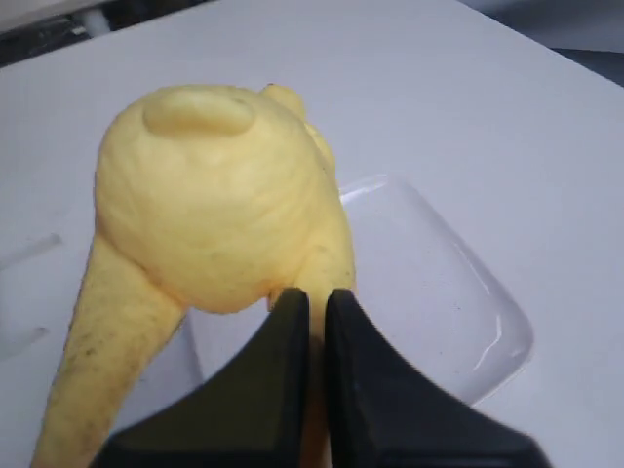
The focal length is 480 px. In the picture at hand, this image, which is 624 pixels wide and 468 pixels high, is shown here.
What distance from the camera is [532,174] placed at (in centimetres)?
49.1

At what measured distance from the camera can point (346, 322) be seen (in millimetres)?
96

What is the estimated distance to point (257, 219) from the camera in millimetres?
121

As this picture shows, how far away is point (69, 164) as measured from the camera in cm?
57.0

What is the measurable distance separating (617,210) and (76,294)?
50.1 centimetres

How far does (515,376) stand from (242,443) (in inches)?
13.97

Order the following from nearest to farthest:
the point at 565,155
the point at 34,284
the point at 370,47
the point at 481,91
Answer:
1. the point at 34,284
2. the point at 565,155
3. the point at 481,91
4. the point at 370,47

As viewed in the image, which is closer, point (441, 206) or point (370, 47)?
point (441, 206)

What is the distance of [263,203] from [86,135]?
565 mm

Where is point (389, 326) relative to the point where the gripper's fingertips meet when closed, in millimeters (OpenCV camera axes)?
(62, 56, 267)

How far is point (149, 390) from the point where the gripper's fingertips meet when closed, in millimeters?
291

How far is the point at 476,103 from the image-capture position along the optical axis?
57.6 centimetres

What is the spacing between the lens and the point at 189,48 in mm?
740

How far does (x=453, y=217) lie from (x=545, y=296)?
4.22 inches

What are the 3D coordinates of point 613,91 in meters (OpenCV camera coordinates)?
(0.353, -0.144, 0.565)

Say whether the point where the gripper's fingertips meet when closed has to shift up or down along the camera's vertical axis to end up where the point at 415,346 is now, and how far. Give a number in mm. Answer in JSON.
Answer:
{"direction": "down", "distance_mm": 69}

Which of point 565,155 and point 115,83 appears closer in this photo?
point 565,155

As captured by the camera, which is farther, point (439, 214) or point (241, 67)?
point (241, 67)

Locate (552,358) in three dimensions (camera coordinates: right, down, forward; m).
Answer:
(0.181, 0.108, 0.364)

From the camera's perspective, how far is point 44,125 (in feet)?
2.075

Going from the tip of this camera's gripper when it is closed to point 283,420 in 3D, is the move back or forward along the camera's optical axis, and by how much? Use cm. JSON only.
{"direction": "back", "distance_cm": 5.9}

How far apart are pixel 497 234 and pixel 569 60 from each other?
312 millimetres

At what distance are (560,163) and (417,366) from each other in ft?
0.908

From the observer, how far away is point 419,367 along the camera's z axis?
1.194ft

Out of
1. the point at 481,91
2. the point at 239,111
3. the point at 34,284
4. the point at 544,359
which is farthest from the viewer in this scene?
the point at 481,91

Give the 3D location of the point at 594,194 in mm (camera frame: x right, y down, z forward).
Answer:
(272, -19, 466)

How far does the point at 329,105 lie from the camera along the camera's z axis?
0.605m
